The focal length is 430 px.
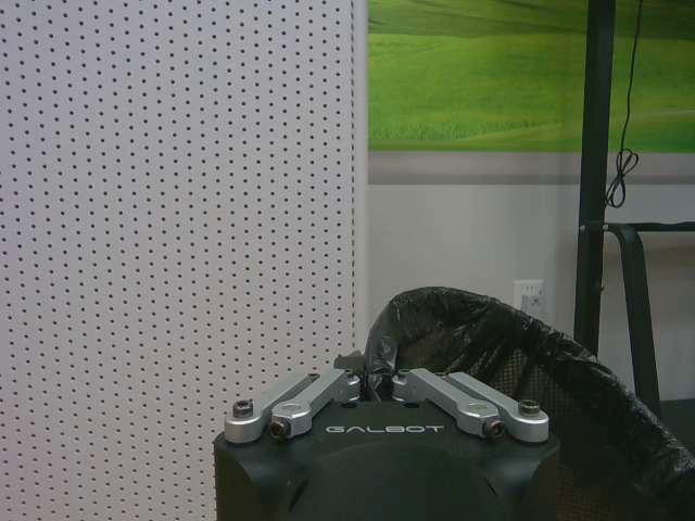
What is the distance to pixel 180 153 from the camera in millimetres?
531

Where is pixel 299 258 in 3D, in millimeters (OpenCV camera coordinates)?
(-66, -12, 560)

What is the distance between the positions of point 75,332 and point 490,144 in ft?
3.285

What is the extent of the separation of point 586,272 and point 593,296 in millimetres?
59

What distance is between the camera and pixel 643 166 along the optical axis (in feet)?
3.822

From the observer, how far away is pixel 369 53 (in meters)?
1.050

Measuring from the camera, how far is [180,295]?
546 mm

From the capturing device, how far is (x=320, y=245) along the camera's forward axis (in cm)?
56.2

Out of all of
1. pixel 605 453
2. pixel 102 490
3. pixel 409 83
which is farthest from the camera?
pixel 409 83

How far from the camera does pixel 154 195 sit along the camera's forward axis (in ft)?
1.745

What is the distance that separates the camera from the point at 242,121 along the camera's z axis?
1.757ft

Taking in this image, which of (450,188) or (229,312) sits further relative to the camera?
(450,188)

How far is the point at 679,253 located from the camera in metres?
1.201

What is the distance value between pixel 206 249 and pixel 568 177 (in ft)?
3.284

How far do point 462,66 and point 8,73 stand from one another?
94.7 centimetres

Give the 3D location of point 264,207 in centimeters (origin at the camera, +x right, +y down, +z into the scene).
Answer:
(-10.9, -7.7, 54.9)

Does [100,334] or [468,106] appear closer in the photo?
[100,334]

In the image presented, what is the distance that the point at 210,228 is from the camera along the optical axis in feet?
1.780

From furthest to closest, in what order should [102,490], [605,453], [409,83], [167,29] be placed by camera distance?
1. [409,83]
2. [102,490]
3. [167,29]
4. [605,453]

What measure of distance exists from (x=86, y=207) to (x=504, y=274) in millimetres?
975

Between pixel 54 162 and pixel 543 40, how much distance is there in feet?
3.739

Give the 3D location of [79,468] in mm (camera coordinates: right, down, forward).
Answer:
(-351, 260, 552)
